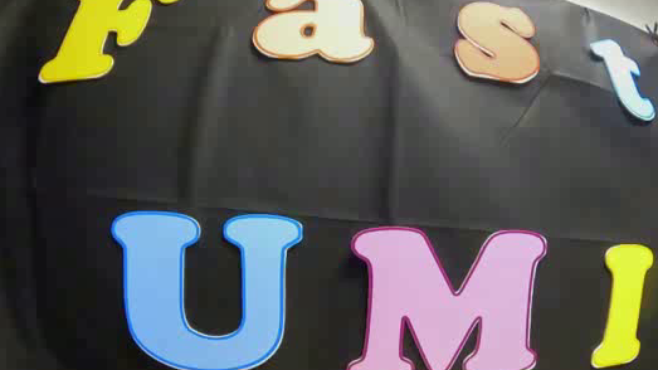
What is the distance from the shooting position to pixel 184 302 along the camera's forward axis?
24.86 inches

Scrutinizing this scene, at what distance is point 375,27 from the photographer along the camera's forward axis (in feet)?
2.635

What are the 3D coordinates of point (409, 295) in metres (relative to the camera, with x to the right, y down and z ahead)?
(0.134, 0.208, 0.637)

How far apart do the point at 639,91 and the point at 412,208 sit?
79.1cm

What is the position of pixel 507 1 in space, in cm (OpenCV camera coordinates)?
(45.1, -56.2, 88.4)

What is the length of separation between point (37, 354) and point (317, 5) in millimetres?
1022

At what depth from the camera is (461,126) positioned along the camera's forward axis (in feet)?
2.415

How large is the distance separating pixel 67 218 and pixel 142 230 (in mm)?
170

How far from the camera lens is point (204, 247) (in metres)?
0.652

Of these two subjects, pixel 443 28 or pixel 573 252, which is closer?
pixel 573 252

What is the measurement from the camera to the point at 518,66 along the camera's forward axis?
0.804 m

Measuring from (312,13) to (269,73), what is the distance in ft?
0.664

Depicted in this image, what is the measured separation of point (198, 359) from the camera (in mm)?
608

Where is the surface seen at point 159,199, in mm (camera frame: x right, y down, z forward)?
(-298, 23, 662)

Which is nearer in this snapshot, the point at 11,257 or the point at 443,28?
the point at 11,257

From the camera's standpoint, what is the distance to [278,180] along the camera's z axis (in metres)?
0.684

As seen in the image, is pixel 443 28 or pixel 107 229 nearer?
pixel 107 229

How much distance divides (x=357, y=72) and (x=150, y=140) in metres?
0.416

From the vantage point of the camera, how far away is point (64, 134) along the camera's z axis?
2.187ft

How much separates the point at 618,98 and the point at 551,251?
1.711 feet

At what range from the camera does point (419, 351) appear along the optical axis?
62.2cm
